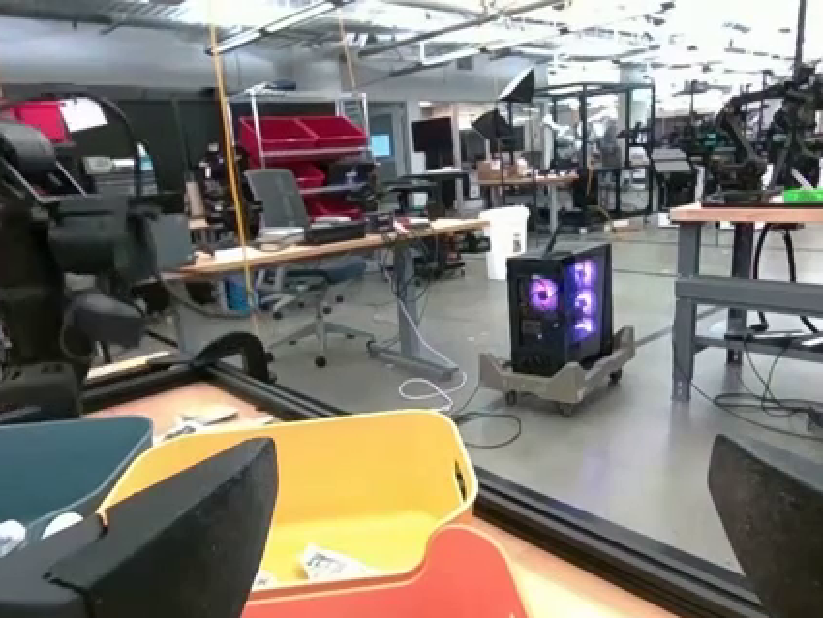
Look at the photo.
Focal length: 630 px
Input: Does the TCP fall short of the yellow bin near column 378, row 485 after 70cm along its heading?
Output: nope
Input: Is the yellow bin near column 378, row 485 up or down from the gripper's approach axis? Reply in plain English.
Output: To aim directly at the yellow bin near column 378, row 485, the end effector must shift, in its own frame, down.
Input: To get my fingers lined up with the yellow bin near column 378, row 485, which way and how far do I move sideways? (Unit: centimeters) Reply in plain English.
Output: The off-center distance of the yellow bin near column 378, row 485 from the gripper centerline is 4.8cm left.
